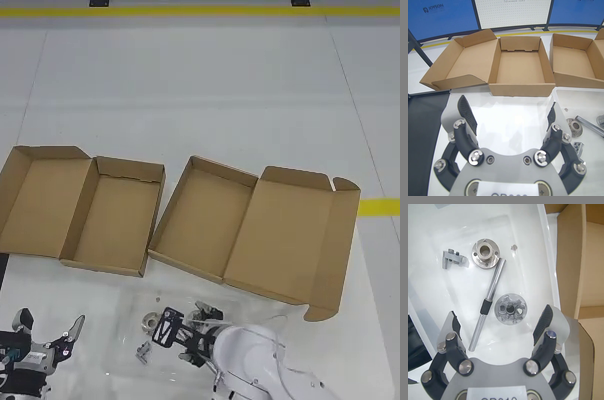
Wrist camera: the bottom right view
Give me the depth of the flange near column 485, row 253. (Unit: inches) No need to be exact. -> In camera coordinates, the flange near column 485, row 253 has a depth of 7 in.
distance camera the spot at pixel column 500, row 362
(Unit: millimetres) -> The range from the camera to the spot at pixel column 500, row 362 is 250 mm.
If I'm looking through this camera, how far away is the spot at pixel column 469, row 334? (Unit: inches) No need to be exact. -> The estimated depth of the spot at pixel column 469, row 334 from the camera is 9 in.
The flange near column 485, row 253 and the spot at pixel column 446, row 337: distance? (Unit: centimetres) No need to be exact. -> The distance of the flange near column 485, row 253 from the spot at pixel column 446, row 337 is about 17 cm.
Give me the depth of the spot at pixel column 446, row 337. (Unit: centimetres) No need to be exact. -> In this image, the depth of the spot at pixel column 446, row 337 is roughly 8 cm.
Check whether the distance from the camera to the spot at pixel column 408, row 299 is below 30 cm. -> yes
